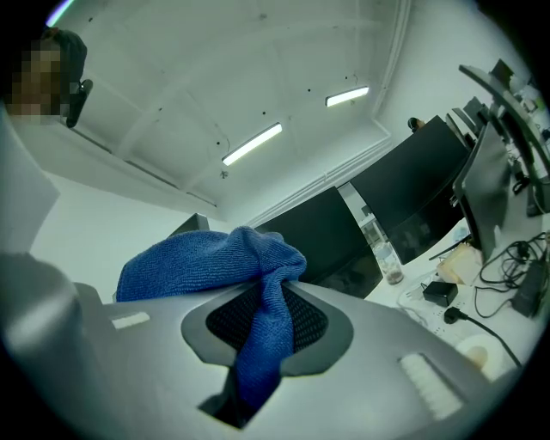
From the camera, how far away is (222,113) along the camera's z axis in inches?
71.73

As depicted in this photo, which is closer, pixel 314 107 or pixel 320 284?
pixel 320 284

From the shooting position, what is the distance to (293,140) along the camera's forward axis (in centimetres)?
297.4

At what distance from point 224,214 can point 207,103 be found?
2.66 meters

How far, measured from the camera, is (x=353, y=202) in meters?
2.94

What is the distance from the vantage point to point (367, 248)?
1.186 feet

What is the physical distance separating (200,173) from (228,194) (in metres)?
1.22

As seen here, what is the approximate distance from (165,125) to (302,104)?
2608mm

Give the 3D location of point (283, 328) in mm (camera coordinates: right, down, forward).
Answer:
(7, 85, 79)

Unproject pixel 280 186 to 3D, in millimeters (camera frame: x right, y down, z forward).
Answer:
(166, -725, 3207)

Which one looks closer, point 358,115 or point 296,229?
point 296,229

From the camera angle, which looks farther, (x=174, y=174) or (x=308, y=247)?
(x=174, y=174)

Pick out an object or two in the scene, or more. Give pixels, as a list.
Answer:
- blue cloth (215, 262)

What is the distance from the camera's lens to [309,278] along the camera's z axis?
351 millimetres

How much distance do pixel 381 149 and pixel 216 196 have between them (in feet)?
15.10

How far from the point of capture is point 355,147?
2.78 m

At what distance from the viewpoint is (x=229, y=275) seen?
0.273 ft

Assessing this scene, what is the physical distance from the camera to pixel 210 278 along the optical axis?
0.258ft
